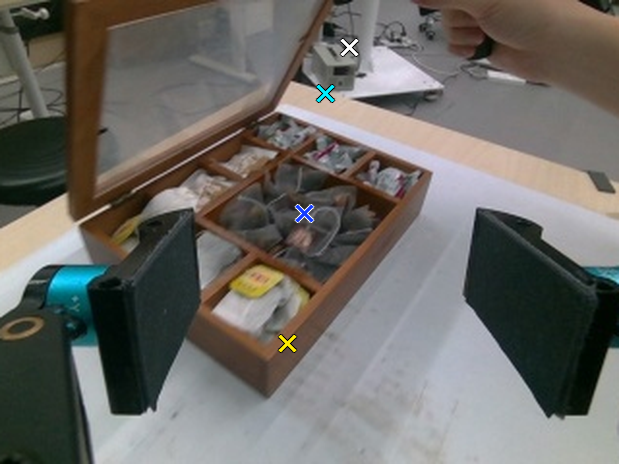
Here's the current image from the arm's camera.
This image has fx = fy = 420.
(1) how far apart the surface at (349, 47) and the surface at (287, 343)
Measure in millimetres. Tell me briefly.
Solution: It comes to 2497 mm.
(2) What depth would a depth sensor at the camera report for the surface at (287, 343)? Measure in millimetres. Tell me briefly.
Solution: Maybe 263 mm.
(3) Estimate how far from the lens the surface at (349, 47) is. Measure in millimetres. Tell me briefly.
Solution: 2464 mm, roughly.
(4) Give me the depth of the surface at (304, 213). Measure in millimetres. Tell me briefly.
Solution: Depth: 352 mm.
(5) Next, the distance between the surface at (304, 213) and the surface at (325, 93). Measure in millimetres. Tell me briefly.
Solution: Around 394 mm, point to point.
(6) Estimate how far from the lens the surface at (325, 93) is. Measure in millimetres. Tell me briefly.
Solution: Maybe 684 mm.
